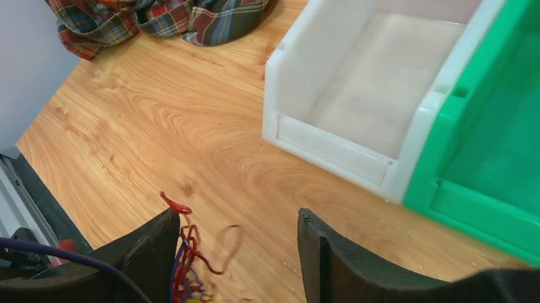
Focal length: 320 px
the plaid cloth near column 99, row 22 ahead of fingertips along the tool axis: 35.5cm
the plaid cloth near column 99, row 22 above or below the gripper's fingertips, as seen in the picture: above
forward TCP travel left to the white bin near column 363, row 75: 17.2cm
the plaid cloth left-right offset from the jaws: 20.4cm left
